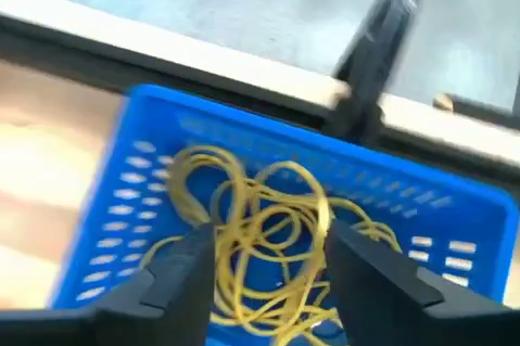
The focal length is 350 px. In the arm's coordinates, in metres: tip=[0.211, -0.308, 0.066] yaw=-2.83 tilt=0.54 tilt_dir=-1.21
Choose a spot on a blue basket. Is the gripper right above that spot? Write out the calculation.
Blue basket: at (300, 251)
Going straight down, the gripper lands at: (266, 237)
Error right in the image ≈ 0.016 m
Error up in the image ≈ -0.006 m
Image right, in the arm's axes = (cos(yaw), sin(yaw)) = (cos(-2.83), sin(-2.83)) = (-0.952, -0.307)
Image up, in the arm's axes = (-sin(yaw), cos(yaw)) = (0.307, -0.952)
Move = error right × image right + error up × image up = 0.016 × (-0.952, -0.307) + (-0.006) × (0.307, -0.952) = (-0.017, 0.001) m
Goal = tip + move = (0.211, -0.308) + (-0.017, 0.001) = (0.194, -0.307) m
Length of the move = √((-0.017)² + 0.001²) = 0.017 m
Lined up (within 0.02 m)? 0.017 < 0.02, so yes
